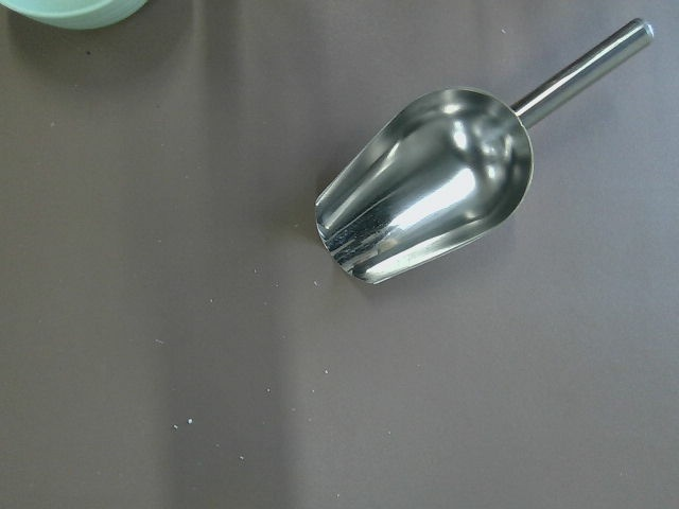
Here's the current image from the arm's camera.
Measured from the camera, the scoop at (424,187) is 32.5 centimeters away.
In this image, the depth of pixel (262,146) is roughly 35.2 centimeters.
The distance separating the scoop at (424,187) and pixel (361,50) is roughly 11.4 centimeters.
